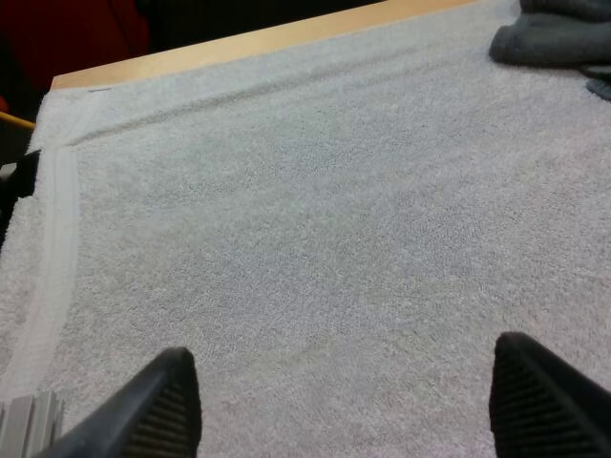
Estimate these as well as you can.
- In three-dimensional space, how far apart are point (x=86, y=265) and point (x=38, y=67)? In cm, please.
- 92.3 cm
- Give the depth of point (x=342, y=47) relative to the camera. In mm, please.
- 619 mm
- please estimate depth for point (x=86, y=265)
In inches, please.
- 17.9 in
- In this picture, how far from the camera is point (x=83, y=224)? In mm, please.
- 489 mm
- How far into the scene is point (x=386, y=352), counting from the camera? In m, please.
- 0.362 m
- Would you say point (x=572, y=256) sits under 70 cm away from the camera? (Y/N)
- Y
